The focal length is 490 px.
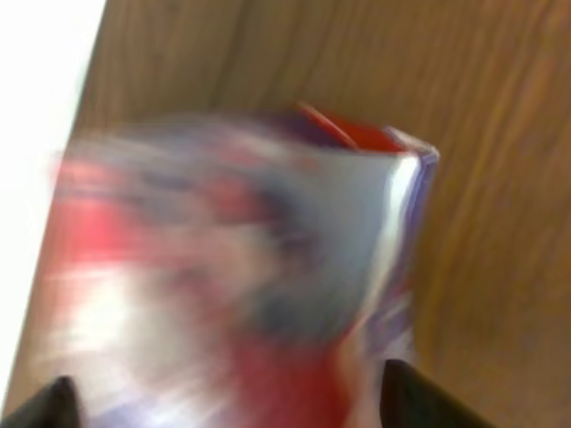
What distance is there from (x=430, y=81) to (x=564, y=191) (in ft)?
0.193

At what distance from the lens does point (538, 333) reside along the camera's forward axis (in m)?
0.167

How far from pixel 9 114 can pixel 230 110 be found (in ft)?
0.389

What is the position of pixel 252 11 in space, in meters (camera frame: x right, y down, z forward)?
(-0.016, -0.095, 0.233)

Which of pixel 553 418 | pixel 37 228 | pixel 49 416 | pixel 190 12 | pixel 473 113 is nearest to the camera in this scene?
pixel 49 416

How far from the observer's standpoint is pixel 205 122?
240mm

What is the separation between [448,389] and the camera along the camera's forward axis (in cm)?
17.8

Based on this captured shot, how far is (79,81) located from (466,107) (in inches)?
8.22

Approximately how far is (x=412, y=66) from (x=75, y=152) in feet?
0.640

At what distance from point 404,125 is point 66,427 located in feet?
0.523

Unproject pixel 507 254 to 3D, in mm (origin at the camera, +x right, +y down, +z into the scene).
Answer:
(73, 14, 174)

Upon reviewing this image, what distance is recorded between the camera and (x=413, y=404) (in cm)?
7.9

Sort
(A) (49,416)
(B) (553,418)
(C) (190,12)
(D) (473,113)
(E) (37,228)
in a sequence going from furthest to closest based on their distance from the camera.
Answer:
1. (E) (37,228)
2. (C) (190,12)
3. (D) (473,113)
4. (B) (553,418)
5. (A) (49,416)

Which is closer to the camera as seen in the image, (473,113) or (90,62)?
(473,113)

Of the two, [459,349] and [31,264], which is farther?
[31,264]

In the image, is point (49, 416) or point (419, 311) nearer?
point (49, 416)

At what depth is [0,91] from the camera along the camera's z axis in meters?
0.237

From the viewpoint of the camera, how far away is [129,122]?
0.267 m

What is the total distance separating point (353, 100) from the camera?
20.5 cm

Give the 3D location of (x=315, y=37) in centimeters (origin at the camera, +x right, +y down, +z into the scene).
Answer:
(1.2, -7.5, 21.6)

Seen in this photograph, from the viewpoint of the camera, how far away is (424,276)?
0.609 feet

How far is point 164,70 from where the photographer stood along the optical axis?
0.257m

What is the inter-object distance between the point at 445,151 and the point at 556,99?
36 mm
